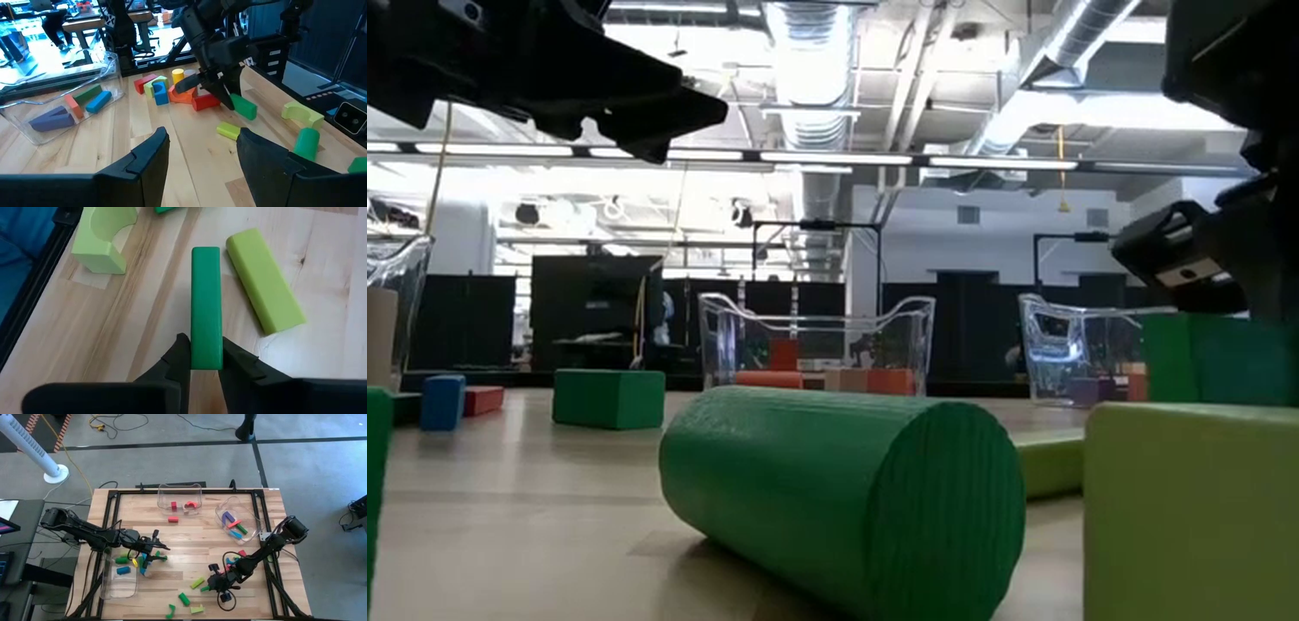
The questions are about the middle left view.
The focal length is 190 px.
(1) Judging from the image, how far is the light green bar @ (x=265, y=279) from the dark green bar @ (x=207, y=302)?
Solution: 0.059 m.
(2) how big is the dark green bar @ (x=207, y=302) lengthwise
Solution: 0.059 m.
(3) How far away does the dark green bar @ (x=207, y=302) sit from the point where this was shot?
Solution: 0.087 m.
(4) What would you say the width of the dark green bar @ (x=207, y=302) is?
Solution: 0.014 m.
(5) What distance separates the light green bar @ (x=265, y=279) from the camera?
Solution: 0.124 m.
